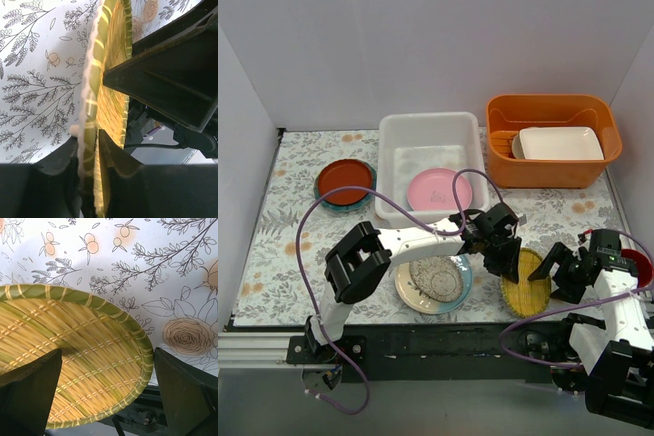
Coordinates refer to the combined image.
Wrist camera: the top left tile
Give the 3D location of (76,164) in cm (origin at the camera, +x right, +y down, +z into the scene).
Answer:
(-1.5, 2.5, 8.3)

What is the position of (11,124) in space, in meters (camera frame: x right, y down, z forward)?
(-0.095, 0.015, 0.173)

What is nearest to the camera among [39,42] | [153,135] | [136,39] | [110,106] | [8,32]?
[8,32]

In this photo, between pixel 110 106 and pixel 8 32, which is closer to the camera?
pixel 8 32

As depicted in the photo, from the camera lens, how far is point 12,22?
5.40 inches

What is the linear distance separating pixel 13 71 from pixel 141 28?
0.538 feet

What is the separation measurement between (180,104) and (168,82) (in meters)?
0.017

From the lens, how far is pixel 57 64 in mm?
179

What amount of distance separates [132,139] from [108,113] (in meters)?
0.179

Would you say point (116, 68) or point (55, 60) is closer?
point (116, 68)

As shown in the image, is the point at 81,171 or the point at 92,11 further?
the point at 92,11

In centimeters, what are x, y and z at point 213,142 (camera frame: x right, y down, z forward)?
(12.3, 4.0, 22.9)

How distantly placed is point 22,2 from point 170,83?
0.126 meters

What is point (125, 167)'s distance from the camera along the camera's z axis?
0.244 feet

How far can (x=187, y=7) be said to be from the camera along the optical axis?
28.5cm

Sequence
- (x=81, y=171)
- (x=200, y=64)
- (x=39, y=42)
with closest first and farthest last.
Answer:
(x=81, y=171)
(x=200, y=64)
(x=39, y=42)

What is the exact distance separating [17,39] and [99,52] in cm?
8.8

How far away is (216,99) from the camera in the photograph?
0.369ft

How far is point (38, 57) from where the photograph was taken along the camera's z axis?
0.163m

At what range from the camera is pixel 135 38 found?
0.238 metres

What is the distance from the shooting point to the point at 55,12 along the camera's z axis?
15.6 cm

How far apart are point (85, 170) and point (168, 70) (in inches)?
3.28

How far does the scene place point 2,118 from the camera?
164 millimetres
